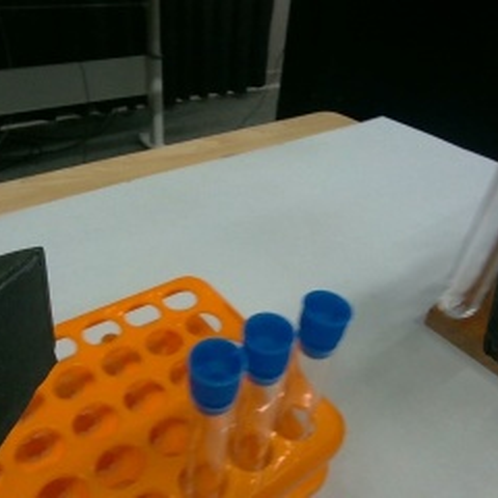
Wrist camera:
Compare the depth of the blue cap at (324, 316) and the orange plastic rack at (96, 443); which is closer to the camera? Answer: the blue cap
